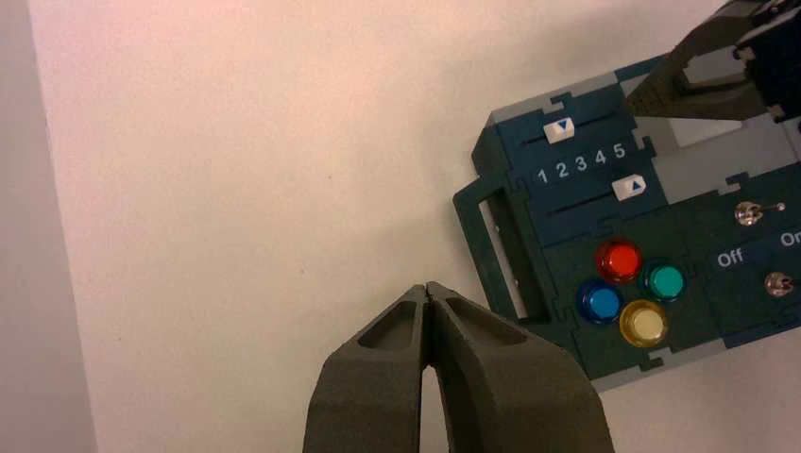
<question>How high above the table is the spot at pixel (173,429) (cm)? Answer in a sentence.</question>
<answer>It's 0.0 centimeters up.</answer>
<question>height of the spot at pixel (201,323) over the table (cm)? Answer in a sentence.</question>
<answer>Its height is 0.0 centimeters.</answer>
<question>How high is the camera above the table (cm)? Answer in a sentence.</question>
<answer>It's 39.0 centimeters up.</answer>
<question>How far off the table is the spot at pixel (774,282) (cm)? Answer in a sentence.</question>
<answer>Its height is 8.7 centimeters.</answer>
